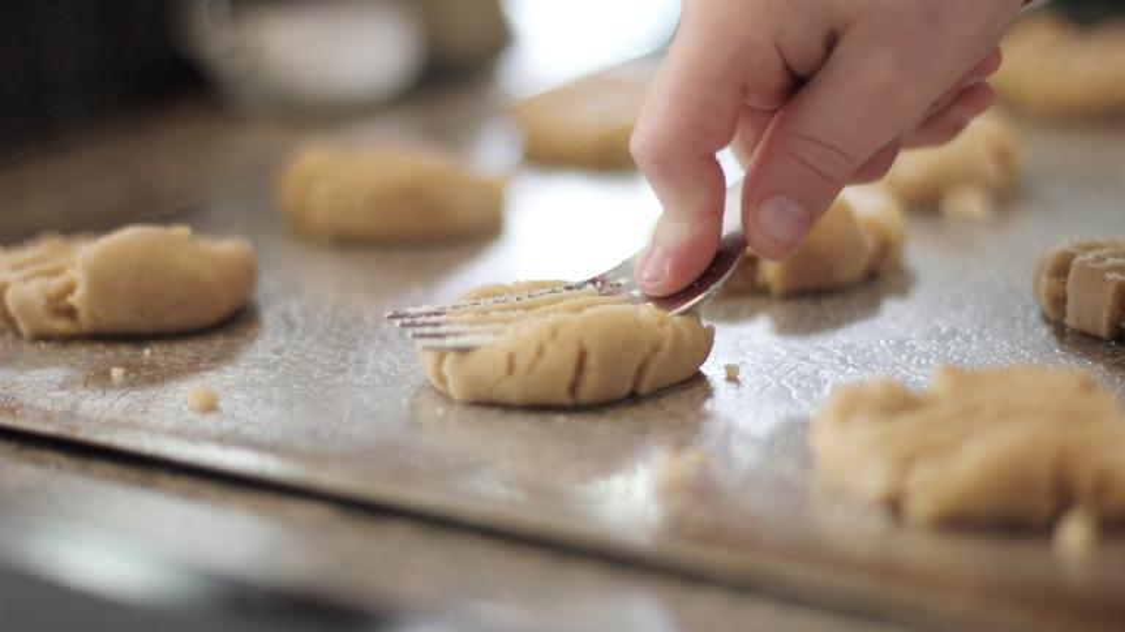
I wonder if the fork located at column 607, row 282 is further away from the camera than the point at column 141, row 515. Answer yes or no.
yes
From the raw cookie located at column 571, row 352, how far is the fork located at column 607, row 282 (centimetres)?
It's about 4.2 centimetres.
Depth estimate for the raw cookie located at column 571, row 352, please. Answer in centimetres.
The raw cookie located at column 571, row 352 sits about 37.8 centimetres away.
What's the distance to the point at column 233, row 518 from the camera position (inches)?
Roughly 13.5 inches.
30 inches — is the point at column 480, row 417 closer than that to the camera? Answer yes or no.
yes
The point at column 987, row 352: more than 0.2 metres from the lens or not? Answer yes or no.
yes
